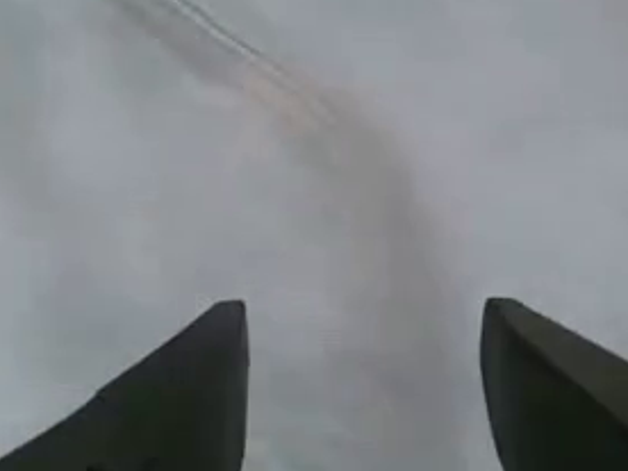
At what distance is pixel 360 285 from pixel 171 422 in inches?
4.45

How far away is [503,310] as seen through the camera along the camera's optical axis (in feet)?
0.350

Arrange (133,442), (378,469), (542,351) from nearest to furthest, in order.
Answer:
(133,442) → (542,351) → (378,469)

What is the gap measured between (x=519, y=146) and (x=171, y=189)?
86mm

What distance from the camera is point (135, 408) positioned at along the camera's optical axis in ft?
0.230

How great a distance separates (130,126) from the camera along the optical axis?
186mm

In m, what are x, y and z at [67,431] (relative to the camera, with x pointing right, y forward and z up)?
(-0.022, 0.067, -0.018)

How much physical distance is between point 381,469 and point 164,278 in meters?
0.069

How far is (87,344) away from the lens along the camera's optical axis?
0.612 ft

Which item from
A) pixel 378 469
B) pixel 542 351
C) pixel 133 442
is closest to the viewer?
pixel 133 442

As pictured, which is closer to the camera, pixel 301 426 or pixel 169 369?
pixel 169 369

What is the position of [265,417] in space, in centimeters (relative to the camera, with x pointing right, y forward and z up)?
(-1.2, 17.5, -4.3)

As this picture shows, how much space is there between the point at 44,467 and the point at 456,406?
5.06 inches

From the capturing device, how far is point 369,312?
0.581ft

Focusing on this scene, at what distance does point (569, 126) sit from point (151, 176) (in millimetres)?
103

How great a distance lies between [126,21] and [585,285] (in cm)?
13.1

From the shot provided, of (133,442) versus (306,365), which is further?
(306,365)

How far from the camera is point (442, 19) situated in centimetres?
18.3

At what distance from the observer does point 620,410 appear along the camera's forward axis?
7.2 cm

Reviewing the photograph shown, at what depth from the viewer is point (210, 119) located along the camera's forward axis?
184mm

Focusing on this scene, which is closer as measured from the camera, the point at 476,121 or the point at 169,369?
the point at 169,369

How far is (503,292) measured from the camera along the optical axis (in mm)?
175

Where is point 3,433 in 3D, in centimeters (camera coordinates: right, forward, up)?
(-8.0, 19.0, -5.1)
